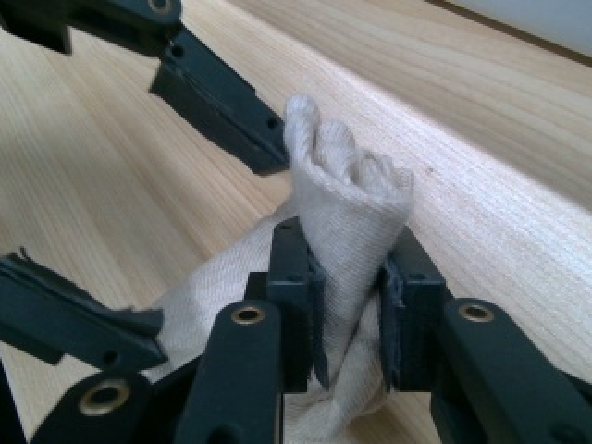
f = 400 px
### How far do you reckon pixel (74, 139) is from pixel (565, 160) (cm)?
20.6 centimetres

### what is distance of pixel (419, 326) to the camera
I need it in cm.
6.7 centimetres

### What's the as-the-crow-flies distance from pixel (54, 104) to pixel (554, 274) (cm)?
23.9 centimetres

